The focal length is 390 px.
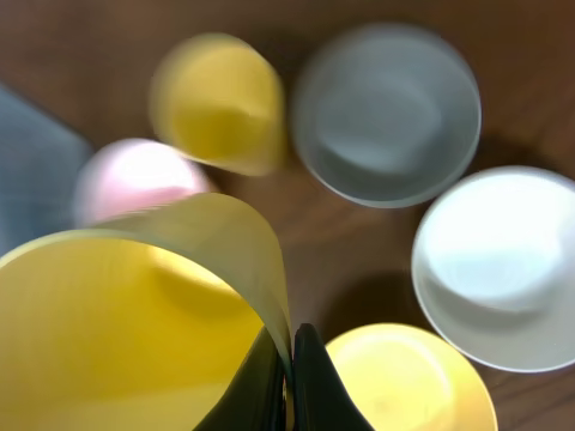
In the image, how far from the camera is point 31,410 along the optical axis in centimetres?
10.1

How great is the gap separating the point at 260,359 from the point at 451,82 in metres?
0.250

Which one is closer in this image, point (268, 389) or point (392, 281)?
point (268, 389)

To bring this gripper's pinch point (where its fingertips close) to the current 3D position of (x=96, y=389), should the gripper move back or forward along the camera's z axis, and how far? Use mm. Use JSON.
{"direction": "forward", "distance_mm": 22}

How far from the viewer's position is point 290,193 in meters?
0.306

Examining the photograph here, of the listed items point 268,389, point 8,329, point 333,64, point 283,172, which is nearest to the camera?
point 268,389

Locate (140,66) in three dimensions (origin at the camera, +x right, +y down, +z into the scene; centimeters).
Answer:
(-12.9, -13.2, 33.9)

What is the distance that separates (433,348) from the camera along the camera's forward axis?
26.6cm

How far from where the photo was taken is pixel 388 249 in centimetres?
28.9

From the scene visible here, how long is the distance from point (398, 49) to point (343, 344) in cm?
20.4

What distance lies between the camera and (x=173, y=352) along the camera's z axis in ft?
0.460

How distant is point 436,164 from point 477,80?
79mm

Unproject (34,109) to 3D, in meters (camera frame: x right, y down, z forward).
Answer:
(-0.233, -0.098, 0.352)

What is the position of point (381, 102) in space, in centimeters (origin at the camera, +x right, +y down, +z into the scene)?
(7.2, -8.7, 29.9)

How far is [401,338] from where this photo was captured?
0.276 metres

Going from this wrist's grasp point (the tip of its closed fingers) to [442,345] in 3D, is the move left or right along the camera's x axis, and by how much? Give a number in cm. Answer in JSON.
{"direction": "right", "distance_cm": 9.5}

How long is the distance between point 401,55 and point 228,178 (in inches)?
6.26

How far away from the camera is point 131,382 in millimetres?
125

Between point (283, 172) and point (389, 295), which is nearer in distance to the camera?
point (389, 295)

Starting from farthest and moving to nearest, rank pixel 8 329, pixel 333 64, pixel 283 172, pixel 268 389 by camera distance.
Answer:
1. pixel 283 172
2. pixel 333 64
3. pixel 8 329
4. pixel 268 389

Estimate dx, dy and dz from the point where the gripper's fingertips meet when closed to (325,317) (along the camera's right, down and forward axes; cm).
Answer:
(2.9, 4.2, 19.6)

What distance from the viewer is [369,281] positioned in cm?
28.9

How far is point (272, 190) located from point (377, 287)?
0.109 metres

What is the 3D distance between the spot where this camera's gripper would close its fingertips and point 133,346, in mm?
66

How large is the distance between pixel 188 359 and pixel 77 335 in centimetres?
4.0

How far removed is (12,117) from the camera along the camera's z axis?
34.9 cm
